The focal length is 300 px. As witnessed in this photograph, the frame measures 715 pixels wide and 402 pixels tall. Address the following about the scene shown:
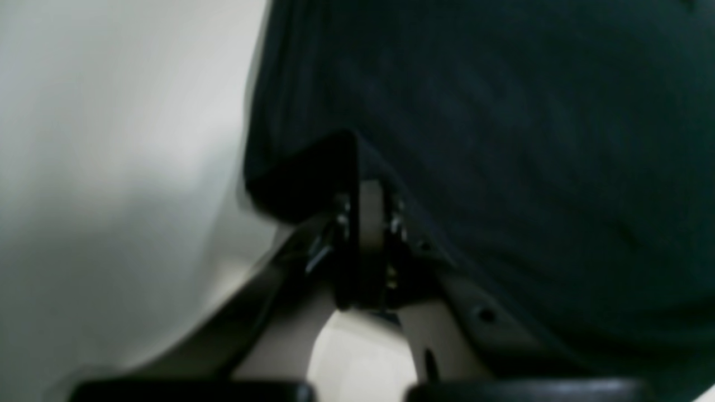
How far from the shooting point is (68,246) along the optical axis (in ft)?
0.49

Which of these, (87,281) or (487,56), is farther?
(487,56)

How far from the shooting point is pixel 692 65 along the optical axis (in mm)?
252

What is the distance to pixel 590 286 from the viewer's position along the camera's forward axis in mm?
182

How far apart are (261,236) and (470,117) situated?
0.507ft

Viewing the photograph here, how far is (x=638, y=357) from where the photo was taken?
0.553 ft

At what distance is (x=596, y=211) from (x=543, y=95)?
9.0 centimetres

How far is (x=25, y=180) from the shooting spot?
0.500 ft

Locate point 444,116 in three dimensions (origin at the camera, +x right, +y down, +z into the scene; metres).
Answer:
(0.054, -0.059, 0.203)

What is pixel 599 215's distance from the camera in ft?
0.67

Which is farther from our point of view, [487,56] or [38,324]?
[487,56]

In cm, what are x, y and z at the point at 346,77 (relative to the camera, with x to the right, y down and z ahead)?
(-1.1, -8.3, 19.8)

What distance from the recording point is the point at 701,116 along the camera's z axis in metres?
0.24

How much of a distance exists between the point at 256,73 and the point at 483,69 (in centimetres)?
15.6

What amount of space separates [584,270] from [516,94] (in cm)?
12.7

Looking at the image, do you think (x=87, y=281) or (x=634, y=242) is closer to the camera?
(x=87, y=281)

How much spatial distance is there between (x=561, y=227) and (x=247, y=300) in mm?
203

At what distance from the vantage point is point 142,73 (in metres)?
0.18

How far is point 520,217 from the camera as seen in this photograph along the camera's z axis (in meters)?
0.20

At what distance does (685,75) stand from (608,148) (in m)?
0.12

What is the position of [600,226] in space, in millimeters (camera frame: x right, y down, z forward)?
(159, 15, 202)
